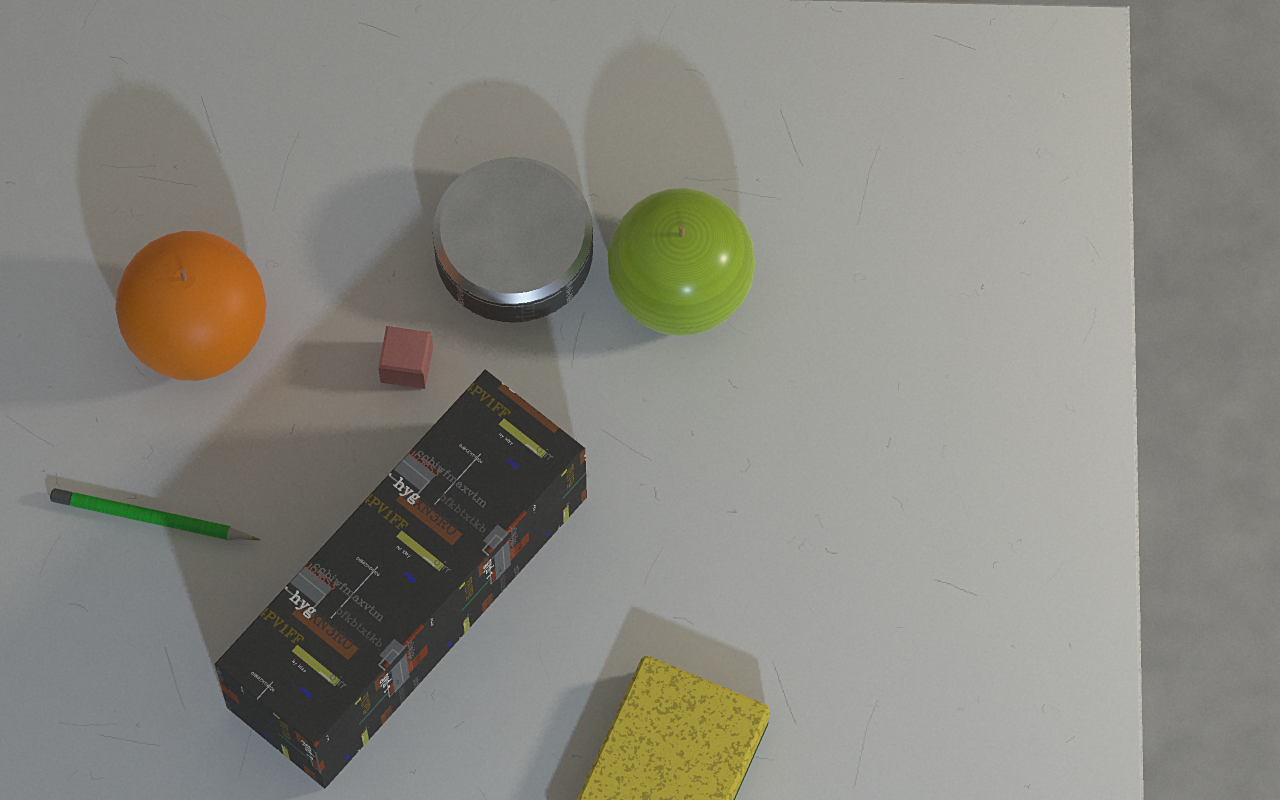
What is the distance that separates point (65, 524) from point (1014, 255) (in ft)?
1.726

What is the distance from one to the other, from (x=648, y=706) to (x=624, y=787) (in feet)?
0.147

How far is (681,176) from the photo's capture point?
241.1 cm

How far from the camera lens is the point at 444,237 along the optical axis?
2.360 meters

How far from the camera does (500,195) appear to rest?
2368 millimetres

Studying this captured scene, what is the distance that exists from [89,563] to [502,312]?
254mm

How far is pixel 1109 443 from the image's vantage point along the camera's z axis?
2355 millimetres

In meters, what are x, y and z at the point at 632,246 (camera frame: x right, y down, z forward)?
(-0.004, -0.080, 2.326)

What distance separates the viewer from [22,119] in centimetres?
242.3

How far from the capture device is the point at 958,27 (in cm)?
244.4

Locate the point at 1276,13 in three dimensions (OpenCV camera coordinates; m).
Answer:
(0.468, -0.284, 3.271)

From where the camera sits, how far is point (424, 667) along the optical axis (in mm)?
2292

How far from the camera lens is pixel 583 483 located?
7.603 feet

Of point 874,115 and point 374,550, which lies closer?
point 374,550

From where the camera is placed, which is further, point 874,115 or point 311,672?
point 874,115

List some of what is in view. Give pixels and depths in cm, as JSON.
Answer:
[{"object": "block", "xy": [405, 357], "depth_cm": 234.6}, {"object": "box", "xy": [403, 578], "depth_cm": 224.8}]

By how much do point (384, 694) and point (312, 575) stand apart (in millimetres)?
72
